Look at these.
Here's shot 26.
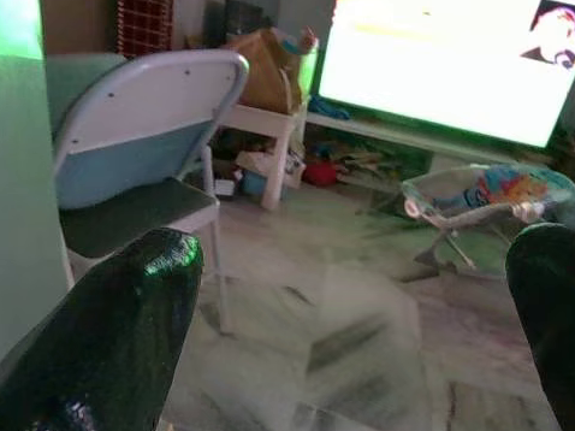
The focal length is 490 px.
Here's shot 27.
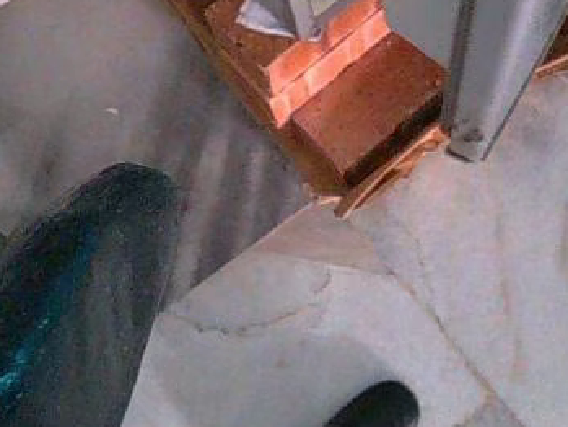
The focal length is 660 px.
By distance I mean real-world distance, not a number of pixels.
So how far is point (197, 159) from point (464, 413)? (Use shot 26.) Roughly 886mm.
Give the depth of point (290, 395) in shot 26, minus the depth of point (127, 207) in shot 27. 1046mm.
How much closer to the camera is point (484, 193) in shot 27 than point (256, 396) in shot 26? 388mm.
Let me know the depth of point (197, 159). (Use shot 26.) Roughly 1160mm.
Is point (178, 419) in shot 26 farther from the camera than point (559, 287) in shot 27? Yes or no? Yes.
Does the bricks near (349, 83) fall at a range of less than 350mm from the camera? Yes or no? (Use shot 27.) No.
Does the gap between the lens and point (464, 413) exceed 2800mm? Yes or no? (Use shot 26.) No.
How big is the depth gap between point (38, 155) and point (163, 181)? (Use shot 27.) Roughly 730mm.
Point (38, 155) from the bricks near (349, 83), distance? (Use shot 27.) Roughly 395mm.
